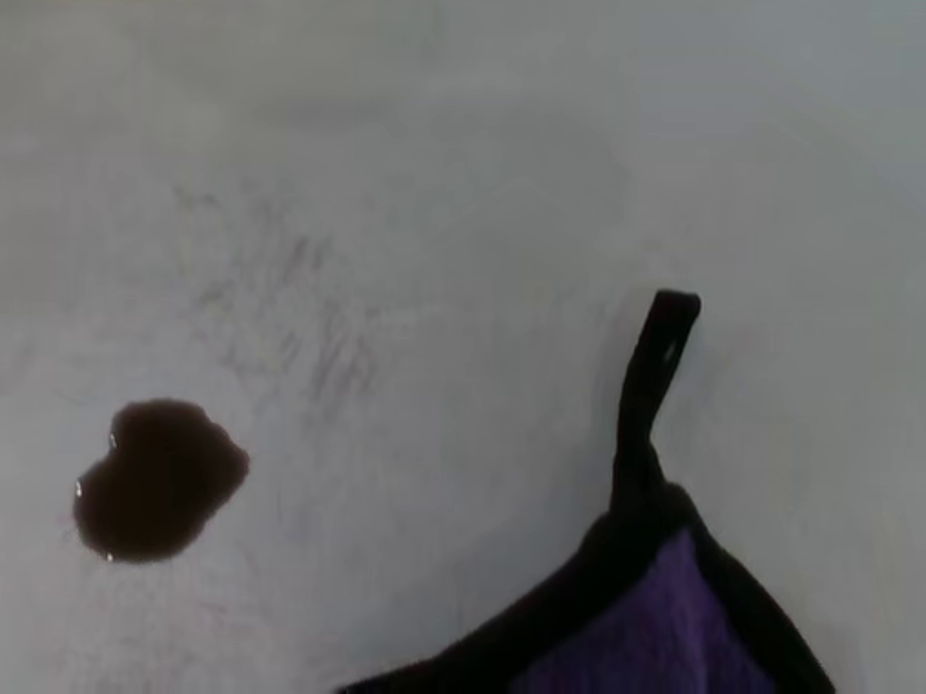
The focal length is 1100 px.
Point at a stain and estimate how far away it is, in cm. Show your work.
Position in the image: (157, 478)
Opposite edges: (92, 549), (207, 416)
Apparent size = √((207 − 92)² + (549 − 416)²) = 176 px
True size ≈ 3.5 cm
Depth = focal length × true size / apparent size = 1100 × 3.5 / 176 = 21.9 cm
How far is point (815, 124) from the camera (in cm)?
30.3
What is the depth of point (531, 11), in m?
0.316
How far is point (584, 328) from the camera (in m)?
0.263
